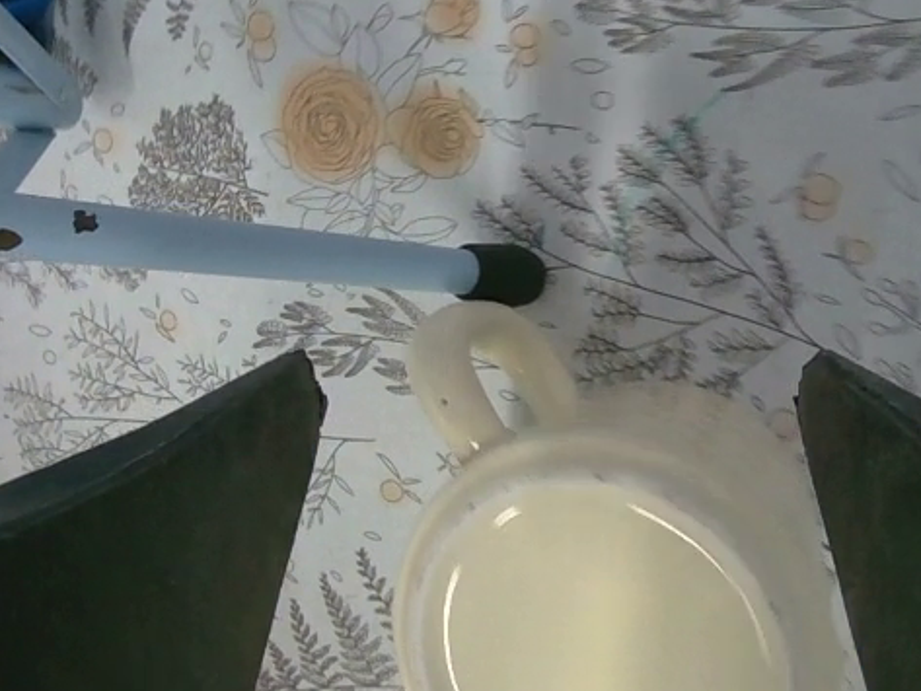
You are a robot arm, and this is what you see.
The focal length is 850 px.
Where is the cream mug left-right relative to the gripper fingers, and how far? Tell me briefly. Probably 1.3 cm to the right.
